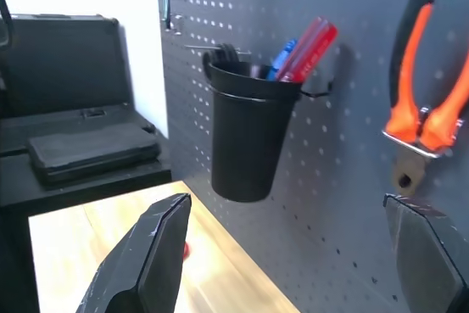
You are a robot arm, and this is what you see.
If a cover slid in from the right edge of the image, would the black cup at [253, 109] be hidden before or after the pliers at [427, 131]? After
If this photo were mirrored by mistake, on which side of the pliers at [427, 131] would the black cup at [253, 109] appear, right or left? Right
